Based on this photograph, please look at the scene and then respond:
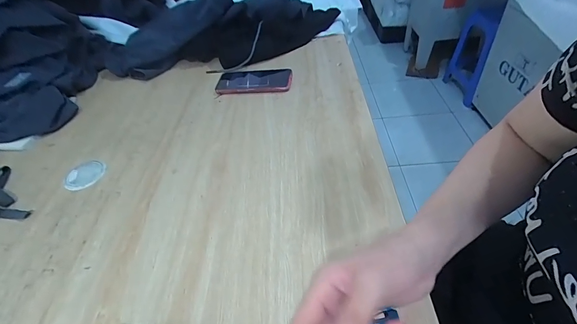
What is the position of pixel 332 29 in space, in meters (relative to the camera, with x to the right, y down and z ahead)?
(0.117, -0.350, 0.814)

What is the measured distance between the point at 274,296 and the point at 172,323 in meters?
0.114

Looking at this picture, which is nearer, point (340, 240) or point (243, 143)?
point (340, 240)

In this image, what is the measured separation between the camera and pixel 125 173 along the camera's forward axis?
0.516m

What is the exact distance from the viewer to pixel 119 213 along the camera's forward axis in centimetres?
45.2

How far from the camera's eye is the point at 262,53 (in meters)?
0.728

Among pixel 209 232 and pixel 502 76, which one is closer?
pixel 209 232

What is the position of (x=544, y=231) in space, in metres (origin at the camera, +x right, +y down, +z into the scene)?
(0.172, 0.047, 0.208)

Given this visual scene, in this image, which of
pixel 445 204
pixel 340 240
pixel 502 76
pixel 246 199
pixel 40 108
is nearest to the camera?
pixel 445 204

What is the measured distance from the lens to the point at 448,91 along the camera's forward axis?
1.858 meters

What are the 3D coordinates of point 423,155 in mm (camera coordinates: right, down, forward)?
(681, -31, 1558)

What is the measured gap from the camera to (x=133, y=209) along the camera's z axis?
45.3 centimetres

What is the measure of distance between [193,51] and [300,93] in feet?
1.054

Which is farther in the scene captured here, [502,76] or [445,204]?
[502,76]

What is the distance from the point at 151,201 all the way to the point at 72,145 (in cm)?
25.4

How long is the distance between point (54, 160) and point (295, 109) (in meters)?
0.447

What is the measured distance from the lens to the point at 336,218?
1.358ft

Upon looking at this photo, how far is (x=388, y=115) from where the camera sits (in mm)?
1794

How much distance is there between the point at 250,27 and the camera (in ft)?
2.445

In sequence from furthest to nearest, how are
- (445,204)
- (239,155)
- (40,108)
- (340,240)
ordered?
(40,108)
(239,155)
(340,240)
(445,204)

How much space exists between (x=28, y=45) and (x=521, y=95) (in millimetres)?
1734

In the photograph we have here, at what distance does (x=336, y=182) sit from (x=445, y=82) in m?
1.842

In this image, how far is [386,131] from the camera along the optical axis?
170.9 centimetres
